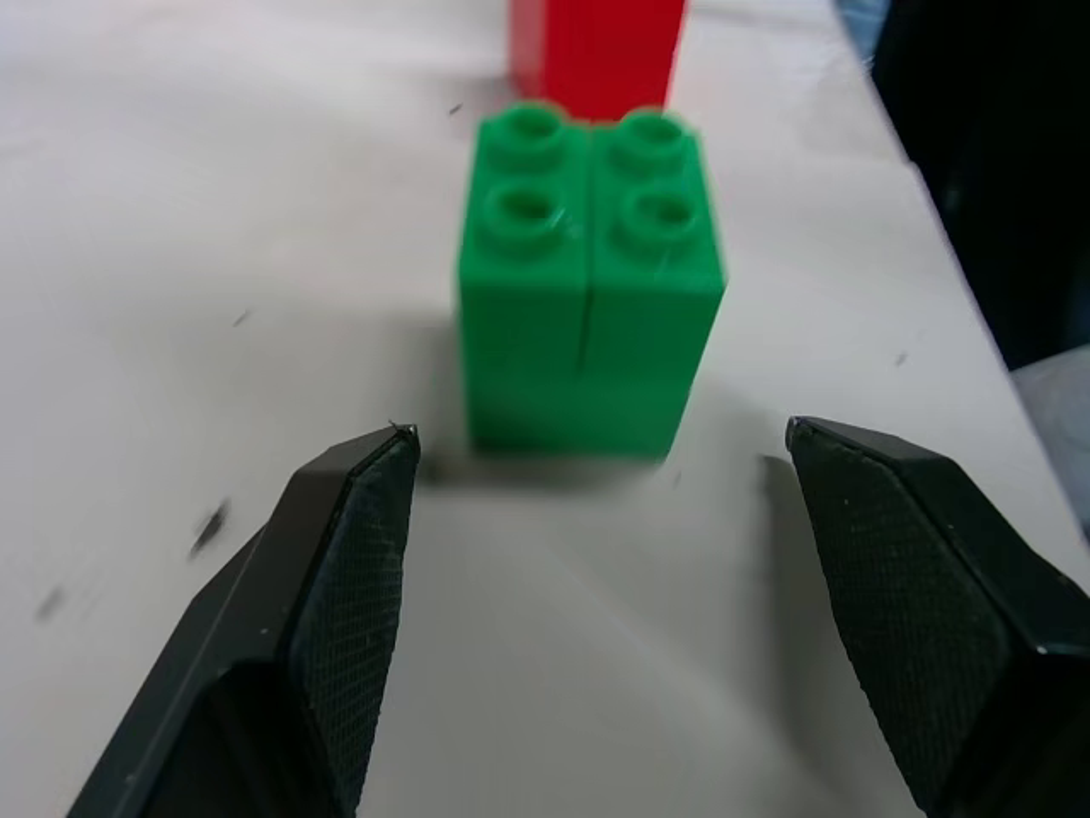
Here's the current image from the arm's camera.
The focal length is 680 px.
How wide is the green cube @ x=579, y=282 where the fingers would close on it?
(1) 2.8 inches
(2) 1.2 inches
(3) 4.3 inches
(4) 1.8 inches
2
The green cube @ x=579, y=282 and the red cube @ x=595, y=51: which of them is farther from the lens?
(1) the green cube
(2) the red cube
2
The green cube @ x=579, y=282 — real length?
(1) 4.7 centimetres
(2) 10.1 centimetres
1
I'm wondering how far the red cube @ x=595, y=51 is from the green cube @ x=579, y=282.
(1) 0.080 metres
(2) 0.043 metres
1
